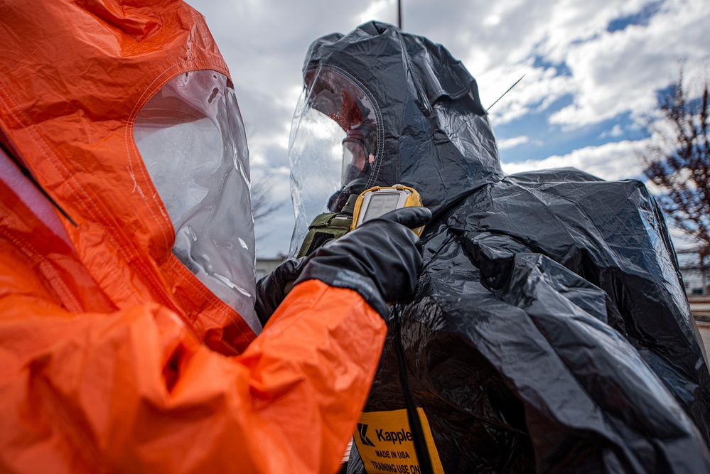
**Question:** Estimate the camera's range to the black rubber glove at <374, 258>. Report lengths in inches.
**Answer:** 19.9 inches.

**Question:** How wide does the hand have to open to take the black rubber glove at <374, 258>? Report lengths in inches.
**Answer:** 4.2 inches.

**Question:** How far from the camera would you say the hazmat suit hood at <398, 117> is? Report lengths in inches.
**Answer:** 29.3 inches.

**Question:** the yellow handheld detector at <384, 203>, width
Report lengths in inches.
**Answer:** 3.5 inches.

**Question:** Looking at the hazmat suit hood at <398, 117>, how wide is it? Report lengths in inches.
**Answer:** 13.2 inches.

